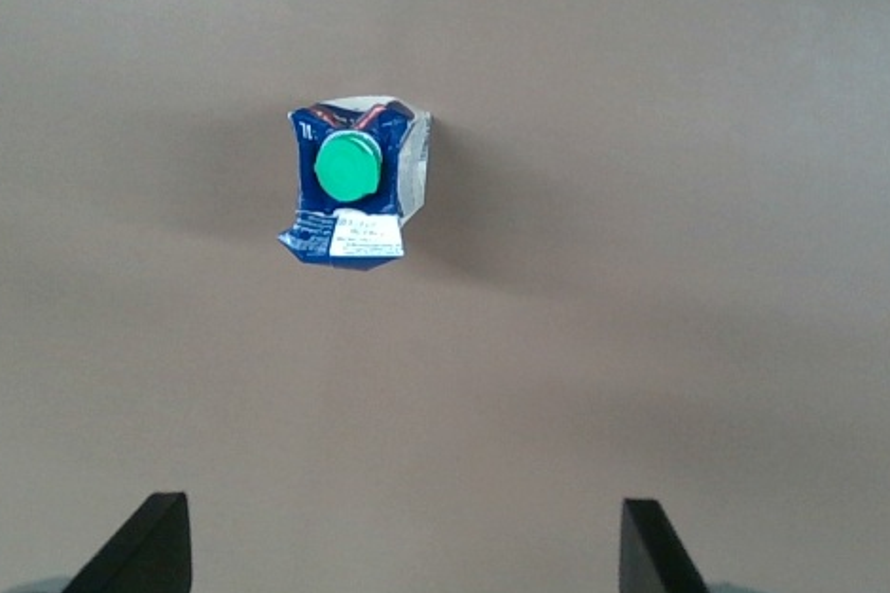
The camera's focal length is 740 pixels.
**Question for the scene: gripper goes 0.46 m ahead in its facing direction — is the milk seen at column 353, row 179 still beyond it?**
nope

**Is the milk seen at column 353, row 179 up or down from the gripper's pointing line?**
up

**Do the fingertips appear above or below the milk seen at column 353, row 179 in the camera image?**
below

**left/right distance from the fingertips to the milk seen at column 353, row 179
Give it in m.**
left by 0.039

